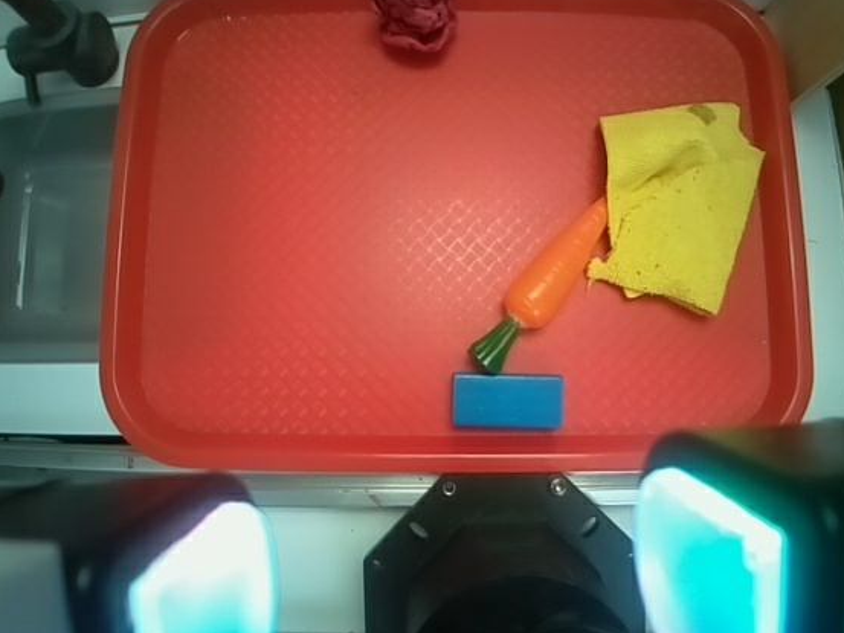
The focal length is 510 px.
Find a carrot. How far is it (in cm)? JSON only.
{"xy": [537, 295], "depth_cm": 27.1}
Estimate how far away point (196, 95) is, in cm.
30.0
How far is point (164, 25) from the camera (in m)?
0.299
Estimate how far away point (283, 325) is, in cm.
28.8
